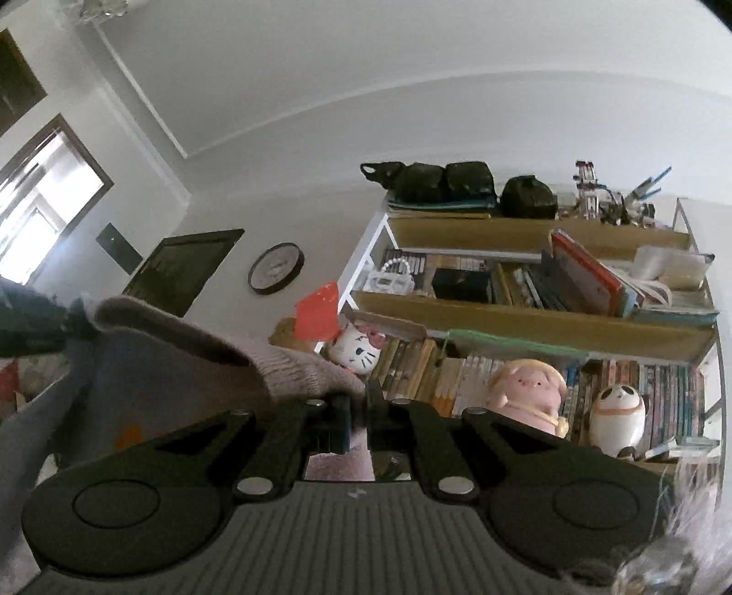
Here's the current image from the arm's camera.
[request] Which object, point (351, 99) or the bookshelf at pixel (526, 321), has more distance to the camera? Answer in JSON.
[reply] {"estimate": "point (351, 99)"}
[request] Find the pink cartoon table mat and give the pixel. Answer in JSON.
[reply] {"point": null}
